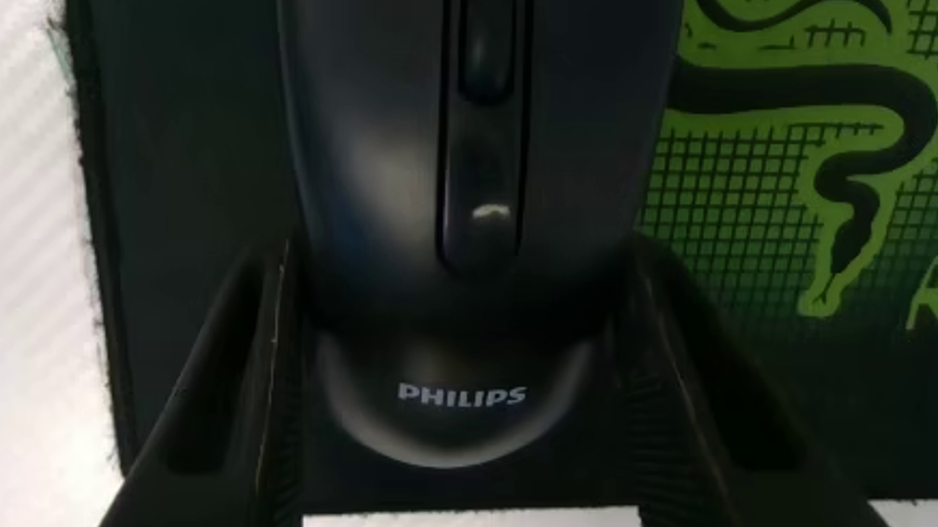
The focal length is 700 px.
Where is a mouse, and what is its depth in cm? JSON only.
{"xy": [480, 9], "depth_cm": 8.8}
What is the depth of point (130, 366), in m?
0.152
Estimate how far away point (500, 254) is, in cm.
9.9
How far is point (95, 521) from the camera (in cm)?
16.6
